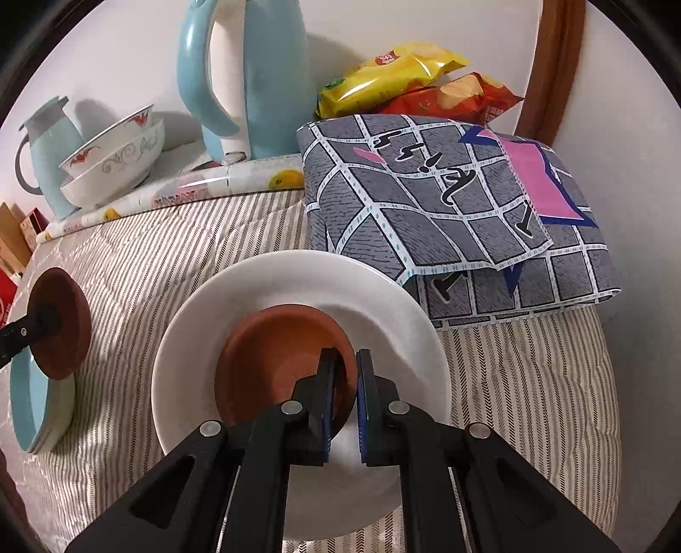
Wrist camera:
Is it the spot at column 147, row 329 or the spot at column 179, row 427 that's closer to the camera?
spot at column 179, row 427
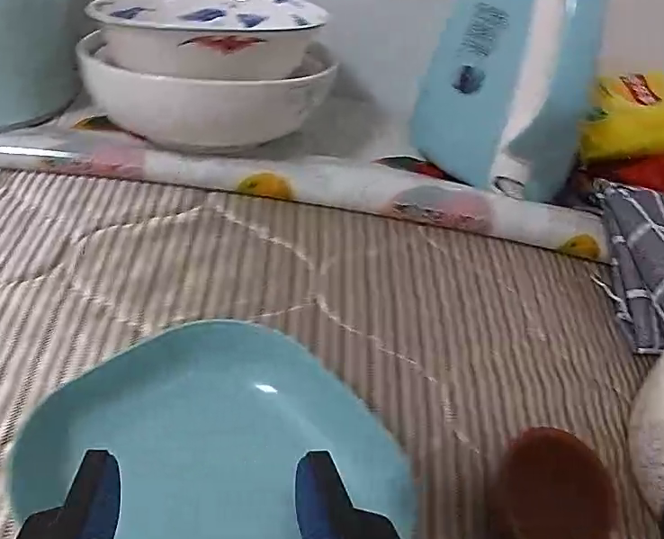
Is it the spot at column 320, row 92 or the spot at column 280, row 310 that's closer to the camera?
spot at column 280, row 310
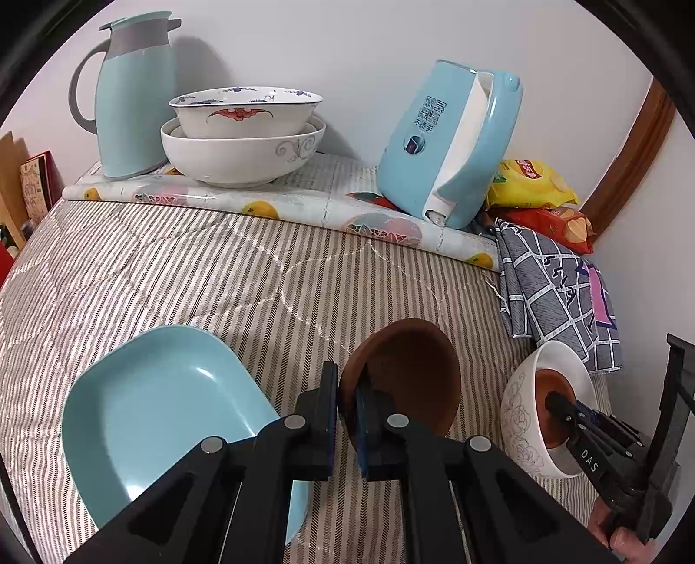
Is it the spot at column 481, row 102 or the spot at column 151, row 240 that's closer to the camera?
spot at column 481, row 102
